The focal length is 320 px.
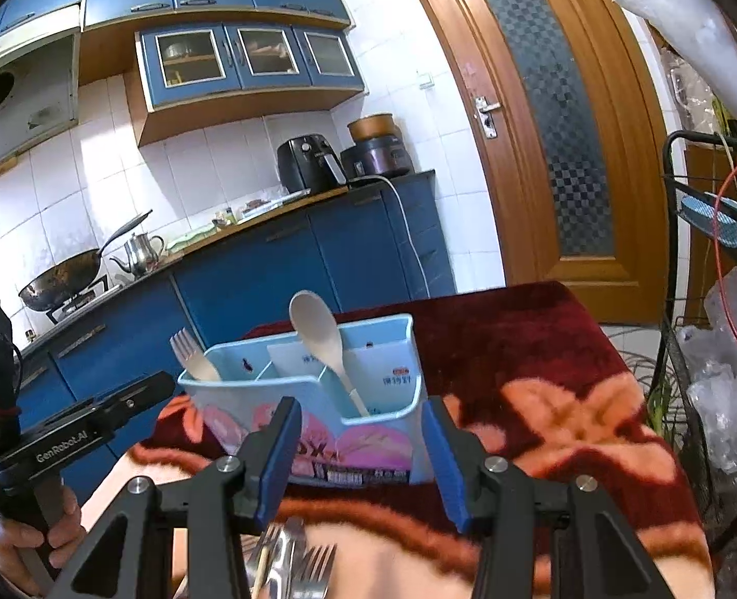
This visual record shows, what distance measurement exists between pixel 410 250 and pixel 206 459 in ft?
3.971

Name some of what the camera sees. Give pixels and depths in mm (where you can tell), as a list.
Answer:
- black wire rack (696, 326)
- wooden spoon (317, 326): 224 mm
- wooden fork (190, 355): 245 mm
- light blue utensil holder (307, 378): 175 mm

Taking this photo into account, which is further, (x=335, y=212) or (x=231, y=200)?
(x=231, y=200)

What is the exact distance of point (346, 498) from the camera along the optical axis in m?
0.198

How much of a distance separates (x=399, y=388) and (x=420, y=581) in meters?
0.141

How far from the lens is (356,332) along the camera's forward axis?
228mm

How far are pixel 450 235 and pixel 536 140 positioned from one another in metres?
0.674

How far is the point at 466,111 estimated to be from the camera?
1.163 meters

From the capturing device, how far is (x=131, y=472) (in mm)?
262

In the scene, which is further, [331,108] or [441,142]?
[331,108]

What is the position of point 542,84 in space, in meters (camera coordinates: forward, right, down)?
(0.886, 0.675, -0.849)

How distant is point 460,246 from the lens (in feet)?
5.113

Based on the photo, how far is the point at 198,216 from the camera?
1.163 meters

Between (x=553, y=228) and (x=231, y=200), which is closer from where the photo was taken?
(x=553, y=228)

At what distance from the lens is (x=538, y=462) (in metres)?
0.173

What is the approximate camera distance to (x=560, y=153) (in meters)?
0.990

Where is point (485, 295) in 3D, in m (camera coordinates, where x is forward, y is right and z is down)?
(0.445, 0.171, -0.007)

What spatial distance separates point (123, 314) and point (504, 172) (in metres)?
1.380
